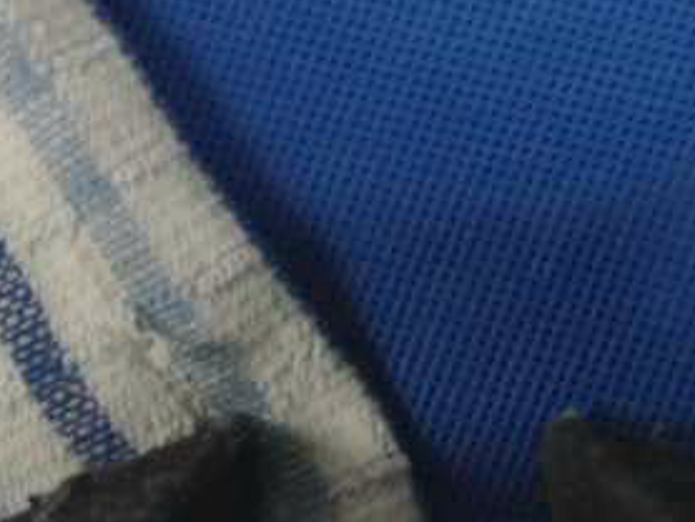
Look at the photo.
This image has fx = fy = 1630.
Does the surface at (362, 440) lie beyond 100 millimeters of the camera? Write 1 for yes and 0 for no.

1

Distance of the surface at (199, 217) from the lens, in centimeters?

17.2 centimeters.

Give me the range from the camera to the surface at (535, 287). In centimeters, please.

It's about 16.9 centimeters away.

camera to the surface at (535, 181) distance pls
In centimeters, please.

About 17.0 centimeters from the camera.

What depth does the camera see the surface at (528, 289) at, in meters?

That's 0.169 meters.

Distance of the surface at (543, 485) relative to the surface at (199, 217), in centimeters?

Looks like 4.5 centimeters.

